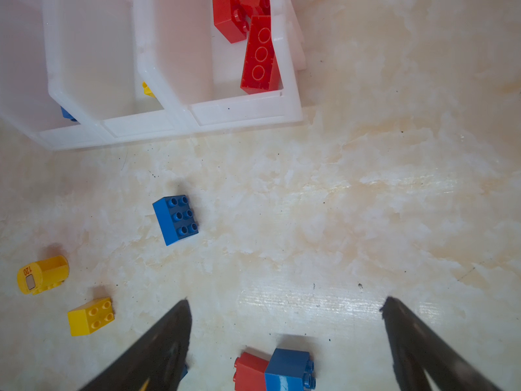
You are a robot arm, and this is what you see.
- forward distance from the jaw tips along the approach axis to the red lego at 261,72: 7 in
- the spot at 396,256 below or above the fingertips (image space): above
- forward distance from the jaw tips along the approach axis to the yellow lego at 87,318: 5 in
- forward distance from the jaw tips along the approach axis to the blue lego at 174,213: 6 in
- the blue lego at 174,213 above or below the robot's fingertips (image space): above
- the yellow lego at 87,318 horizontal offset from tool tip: 10 in to the left
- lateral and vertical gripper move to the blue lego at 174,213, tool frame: 5 in to the left, 2 in down
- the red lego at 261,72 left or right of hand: left
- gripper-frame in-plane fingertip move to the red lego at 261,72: 1 in to the left, 3 in up
